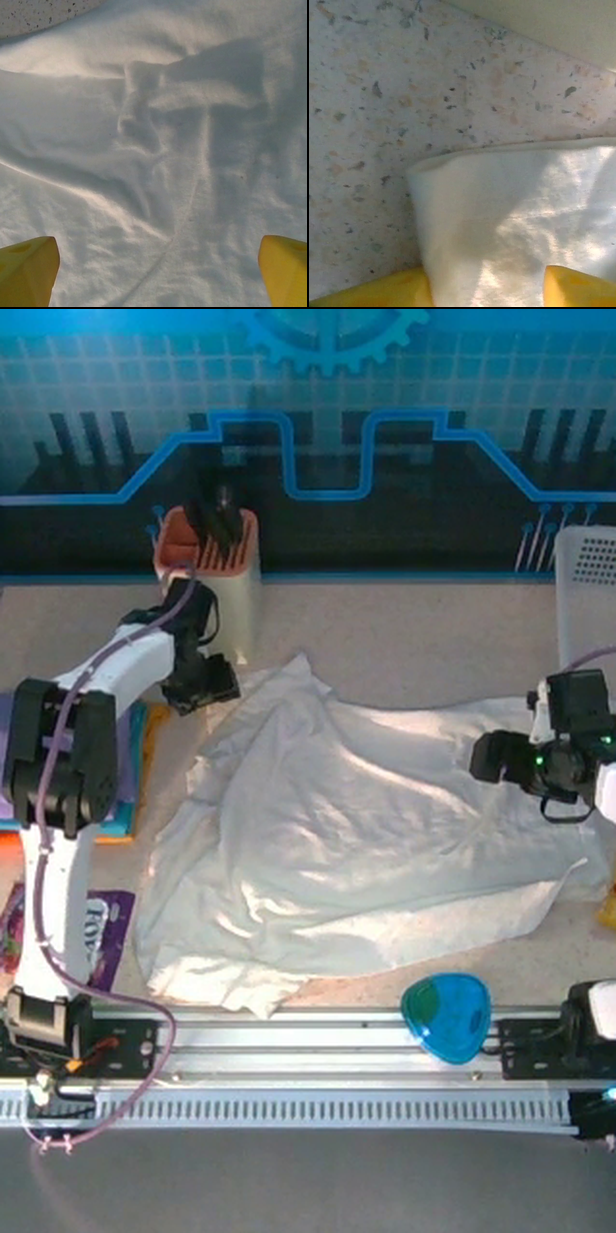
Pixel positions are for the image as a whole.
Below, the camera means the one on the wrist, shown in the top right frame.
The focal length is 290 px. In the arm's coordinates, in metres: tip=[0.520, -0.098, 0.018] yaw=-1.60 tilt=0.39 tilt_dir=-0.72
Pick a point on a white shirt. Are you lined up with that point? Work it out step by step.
White shirt: at (566, 213)
Where the gripper would land: (486, 275)
Gap right in the picture: about 0.028 m
Gap up in the picture: about 0.020 m
Picture right, in the arm's axes = (cos(yaw), sin(yaw)) = (cos(-1.60), sin(-1.60)) = (-0.029, -1.000)
Picture up, in the arm's axes = (-sin(yaw), cos(yaw)) = (1.000, -0.029)
Move = gap right * picture right + gap up * picture up = 0.028 * (-0.029, -1.000) + 0.020 * (1.000, -0.029) = (0.019, -0.029) m
New position = tip + move = (0.520, -0.098) + (0.019, -0.029) = (0.539, -0.127) m
Distance to move = sqrt(0.019^2 + (-0.029)^2) = 0.035 m
Lined up (within 0.02 m)? 0.035 >= 0.02, so no
